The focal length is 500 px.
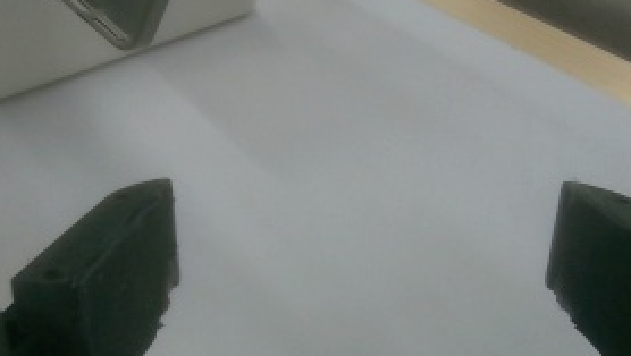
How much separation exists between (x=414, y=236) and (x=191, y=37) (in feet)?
0.76

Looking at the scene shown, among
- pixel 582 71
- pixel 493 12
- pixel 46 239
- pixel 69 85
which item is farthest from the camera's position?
pixel 493 12

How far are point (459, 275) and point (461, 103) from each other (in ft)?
0.45

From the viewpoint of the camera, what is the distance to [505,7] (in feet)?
1.55

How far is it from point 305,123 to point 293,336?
0.14 metres

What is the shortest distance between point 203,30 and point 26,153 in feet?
0.52

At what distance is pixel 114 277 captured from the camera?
0.236 feet

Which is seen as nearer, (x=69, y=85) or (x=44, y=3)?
(x=44, y=3)

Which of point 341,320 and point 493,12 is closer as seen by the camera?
point 341,320

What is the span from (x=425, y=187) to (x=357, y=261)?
66 millimetres

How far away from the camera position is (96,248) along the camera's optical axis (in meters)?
0.07

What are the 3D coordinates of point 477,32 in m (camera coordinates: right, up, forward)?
(0.132, 0.118, 0.396)

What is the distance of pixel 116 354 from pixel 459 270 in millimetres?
200

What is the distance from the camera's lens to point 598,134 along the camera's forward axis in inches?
12.45

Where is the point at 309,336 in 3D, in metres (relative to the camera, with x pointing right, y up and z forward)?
(-0.002, -0.070, 0.219)

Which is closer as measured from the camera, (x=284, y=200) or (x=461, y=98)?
(x=284, y=200)

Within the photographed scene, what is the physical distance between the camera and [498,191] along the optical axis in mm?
281

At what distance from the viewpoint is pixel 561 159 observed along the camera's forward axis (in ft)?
0.99

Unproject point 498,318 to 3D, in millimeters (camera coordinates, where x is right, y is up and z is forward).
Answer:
(85, -65, 228)

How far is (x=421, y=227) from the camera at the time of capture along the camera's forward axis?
0.860 ft

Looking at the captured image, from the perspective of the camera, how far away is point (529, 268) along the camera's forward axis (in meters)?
0.25

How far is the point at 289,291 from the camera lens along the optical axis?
23.4 cm

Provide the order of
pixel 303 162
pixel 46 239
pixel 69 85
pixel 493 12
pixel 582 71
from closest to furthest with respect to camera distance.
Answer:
pixel 46 239 < pixel 303 162 < pixel 69 85 < pixel 582 71 < pixel 493 12
